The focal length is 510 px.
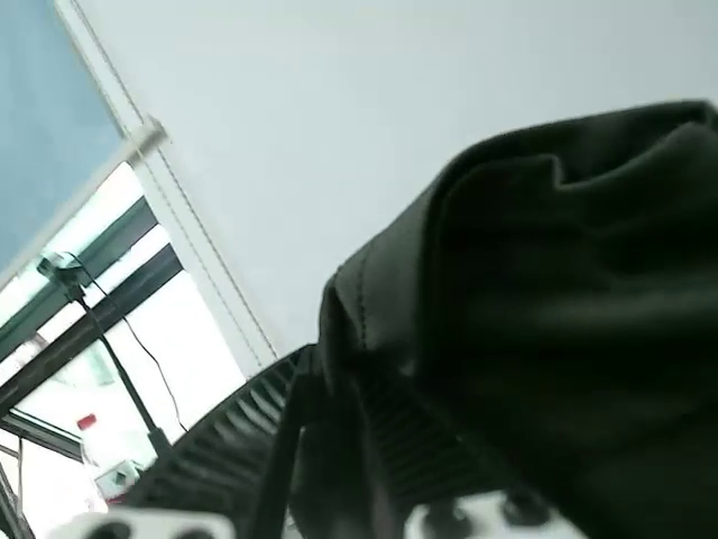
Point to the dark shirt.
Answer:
(561, 327)

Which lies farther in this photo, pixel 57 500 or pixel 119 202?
pixel 57 500

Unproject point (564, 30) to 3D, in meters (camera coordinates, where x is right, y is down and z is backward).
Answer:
(0.244, -0.281, -0.597)

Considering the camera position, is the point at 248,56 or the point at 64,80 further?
the point at 64,80

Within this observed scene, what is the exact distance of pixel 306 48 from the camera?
2.297 ft

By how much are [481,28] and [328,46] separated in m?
0.203

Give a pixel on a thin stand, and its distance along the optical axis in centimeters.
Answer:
(131, 390), 101.7 centimeters

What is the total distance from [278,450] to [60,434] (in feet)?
4.347

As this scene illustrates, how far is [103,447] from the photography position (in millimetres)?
1126

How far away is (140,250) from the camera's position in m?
1.063

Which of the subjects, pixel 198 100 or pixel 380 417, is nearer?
pixel 380 417

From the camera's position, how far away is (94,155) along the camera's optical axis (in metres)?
0.872

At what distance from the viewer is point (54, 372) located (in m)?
1.166

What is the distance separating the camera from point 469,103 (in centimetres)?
63.3

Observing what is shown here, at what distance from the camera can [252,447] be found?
9.4cm

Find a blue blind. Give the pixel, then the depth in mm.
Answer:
[44,135], 913 mm

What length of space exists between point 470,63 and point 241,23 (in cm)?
33.6

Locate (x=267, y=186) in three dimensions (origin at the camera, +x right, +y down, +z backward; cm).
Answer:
(-12.7, -11.9, -72.2)

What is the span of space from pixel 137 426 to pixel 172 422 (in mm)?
73

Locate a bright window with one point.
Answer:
(206,331)

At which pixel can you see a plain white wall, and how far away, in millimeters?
[336,135], 689 millimeters

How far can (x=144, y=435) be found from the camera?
1.022m
